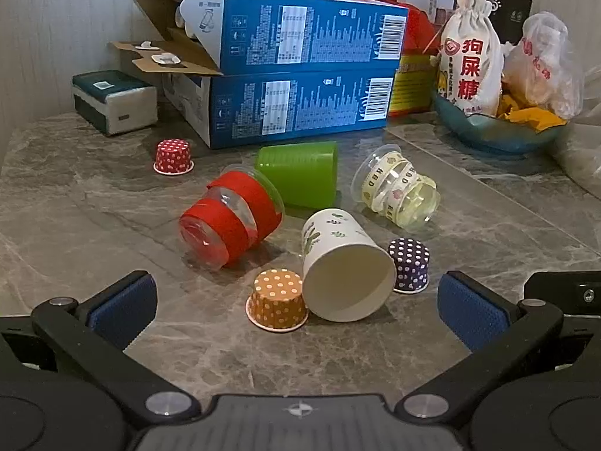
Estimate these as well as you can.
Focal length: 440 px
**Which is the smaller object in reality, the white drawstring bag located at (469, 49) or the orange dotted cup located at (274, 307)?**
The orange dotted cup.

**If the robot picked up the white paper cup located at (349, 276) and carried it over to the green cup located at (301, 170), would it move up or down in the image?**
Up.

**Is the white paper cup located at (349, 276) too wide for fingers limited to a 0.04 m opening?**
Yes.

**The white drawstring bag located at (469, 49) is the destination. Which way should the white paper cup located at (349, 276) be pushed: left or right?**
Right.

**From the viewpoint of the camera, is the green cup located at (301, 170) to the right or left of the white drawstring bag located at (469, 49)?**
Left.

